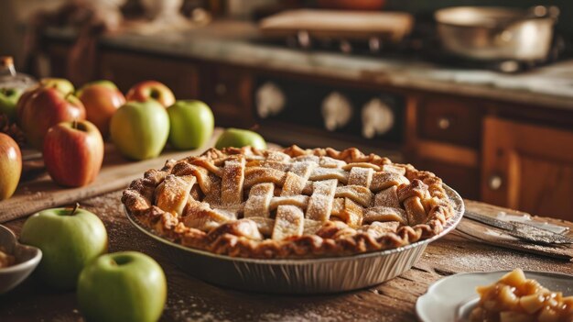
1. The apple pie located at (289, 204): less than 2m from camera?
yes
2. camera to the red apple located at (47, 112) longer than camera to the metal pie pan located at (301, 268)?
yes
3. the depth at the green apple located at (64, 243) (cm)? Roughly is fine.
Roughly 98cm.
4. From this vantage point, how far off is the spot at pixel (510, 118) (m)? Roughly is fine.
Depth: 1.68m.
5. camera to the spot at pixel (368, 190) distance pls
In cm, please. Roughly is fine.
I'd estimate 106cm.
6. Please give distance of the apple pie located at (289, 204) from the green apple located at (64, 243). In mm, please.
approx 202mm
